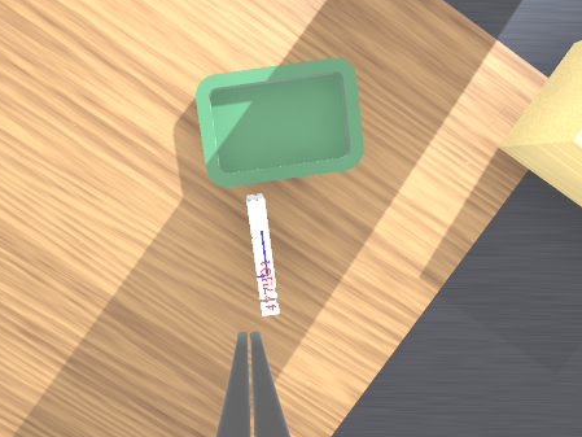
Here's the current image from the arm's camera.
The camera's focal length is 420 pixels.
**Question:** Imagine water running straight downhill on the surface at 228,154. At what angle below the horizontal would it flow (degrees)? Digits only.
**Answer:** 0

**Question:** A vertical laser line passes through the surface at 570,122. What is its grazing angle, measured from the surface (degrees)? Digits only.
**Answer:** 0

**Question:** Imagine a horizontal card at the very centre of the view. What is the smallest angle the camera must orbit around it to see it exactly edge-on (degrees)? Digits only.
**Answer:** 81

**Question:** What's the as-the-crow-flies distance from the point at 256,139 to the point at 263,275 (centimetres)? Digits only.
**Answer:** 8

